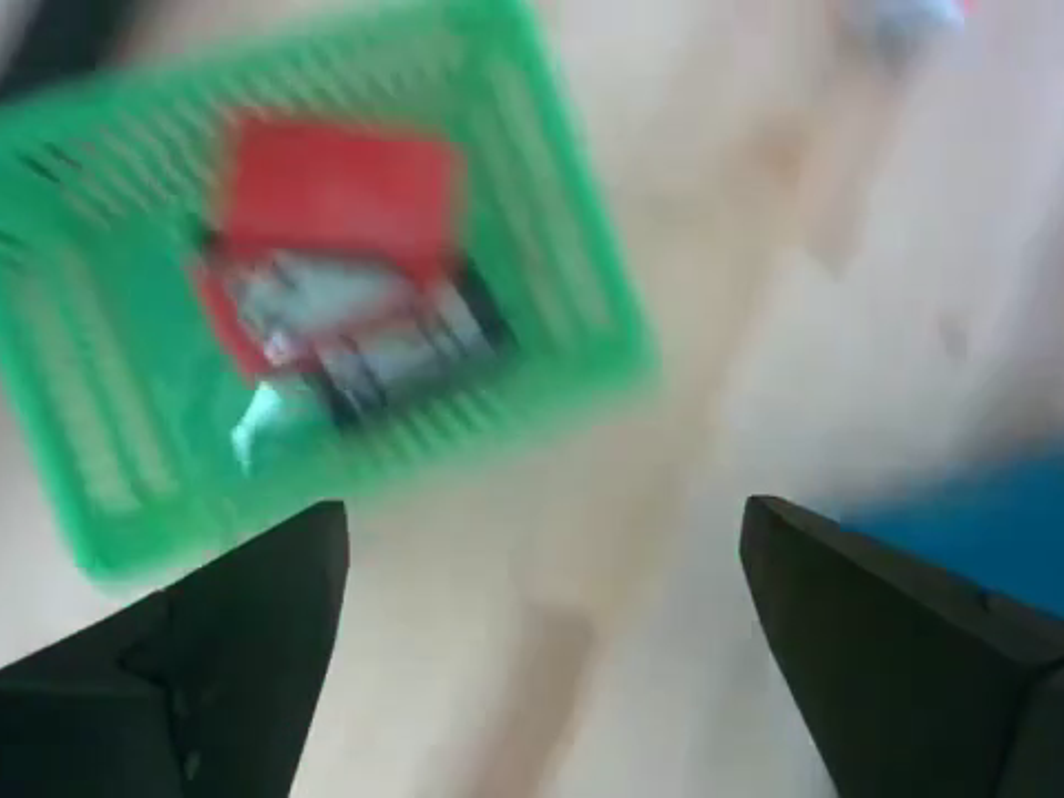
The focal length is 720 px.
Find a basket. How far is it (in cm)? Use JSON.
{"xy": [74, 178], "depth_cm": 19.1}
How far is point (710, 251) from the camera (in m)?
0.25
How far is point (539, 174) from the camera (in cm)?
20.1
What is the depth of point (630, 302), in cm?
18.8
